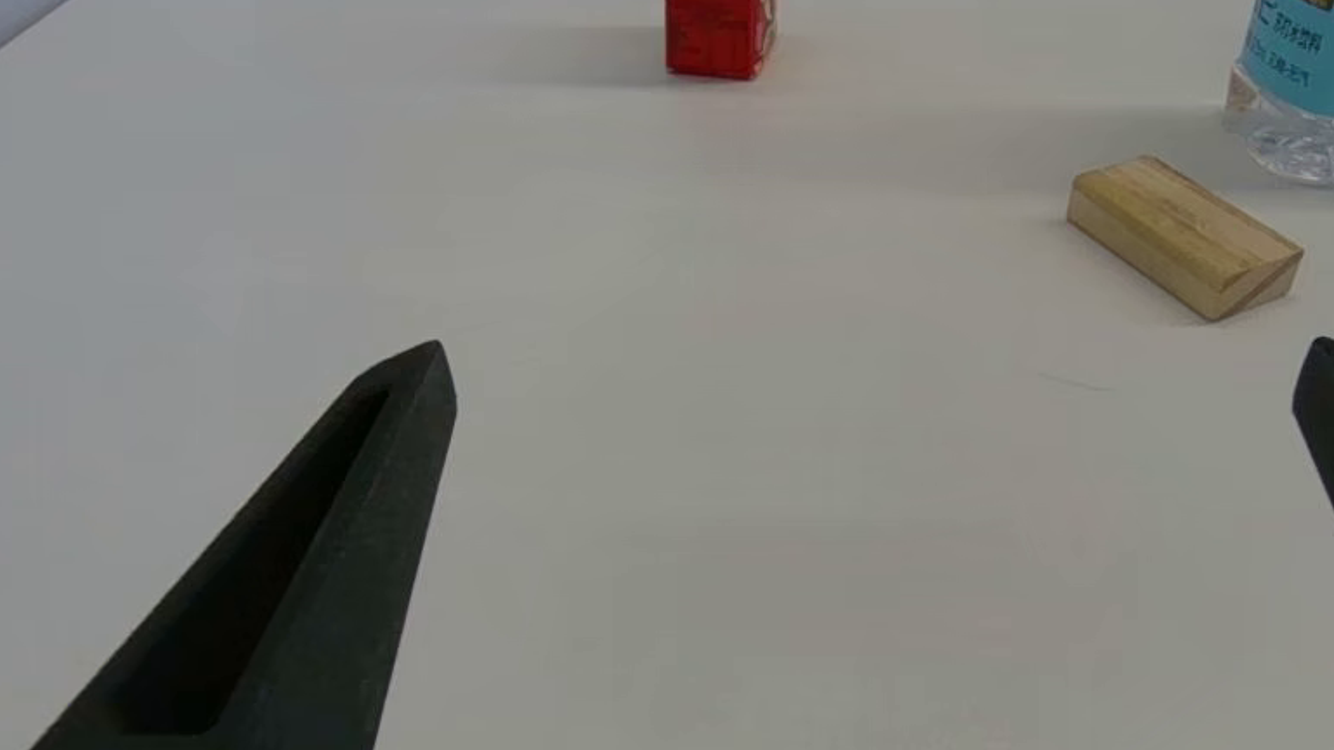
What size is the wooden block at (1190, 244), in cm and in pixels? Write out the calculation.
True size: about 6.6 cm
Edge pixels: (1078, 175), (1277, 298)
Apparent size = sqrt((1277 - 1078)^2 + (298 - 175)^2) = 234 px
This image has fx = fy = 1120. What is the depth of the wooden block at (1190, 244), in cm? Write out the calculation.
Depth = focal length * true size / apparent size = 1120 * 6.6 / 234 = 31.6 cm
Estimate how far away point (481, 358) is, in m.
0.282
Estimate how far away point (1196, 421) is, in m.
0.269
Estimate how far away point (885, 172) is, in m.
0.361
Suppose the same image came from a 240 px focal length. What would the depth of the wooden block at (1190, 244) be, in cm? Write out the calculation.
Depth = focal length * true size / apparent size = 240 * 6.6 / 234 = 6.8 cm
